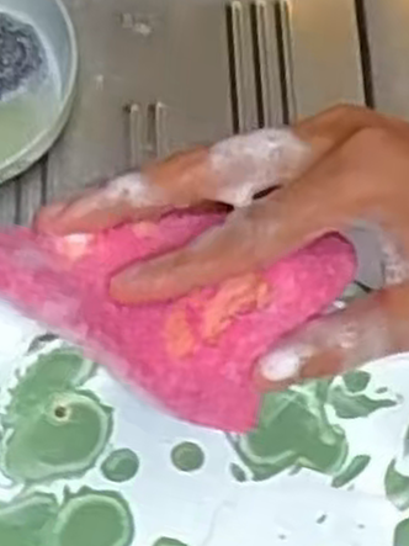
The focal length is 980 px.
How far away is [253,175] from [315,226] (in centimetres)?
2.7

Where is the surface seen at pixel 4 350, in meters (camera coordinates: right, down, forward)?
(-0.059, 0.023, 0.292)

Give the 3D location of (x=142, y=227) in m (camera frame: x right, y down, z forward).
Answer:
(-0.019, -0.014, 0.306)

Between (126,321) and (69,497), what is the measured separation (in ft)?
0.182

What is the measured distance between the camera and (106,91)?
648 millimetres

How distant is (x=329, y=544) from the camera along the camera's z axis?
0.990ft

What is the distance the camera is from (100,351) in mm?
282

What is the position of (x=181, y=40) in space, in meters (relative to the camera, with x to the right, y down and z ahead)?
(-0.014, -0.151, 0.658)

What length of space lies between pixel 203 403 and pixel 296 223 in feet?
0.199

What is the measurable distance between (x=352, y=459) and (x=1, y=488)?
11.4 cm

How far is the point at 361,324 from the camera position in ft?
0.989

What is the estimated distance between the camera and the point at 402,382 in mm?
316

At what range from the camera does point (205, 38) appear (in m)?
0.659

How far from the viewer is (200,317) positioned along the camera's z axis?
0.985ft

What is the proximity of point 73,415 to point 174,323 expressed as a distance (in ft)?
0.144

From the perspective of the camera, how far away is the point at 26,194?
0.612 metres

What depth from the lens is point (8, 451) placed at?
0.971 feet

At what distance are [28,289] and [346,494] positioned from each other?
0.121 m
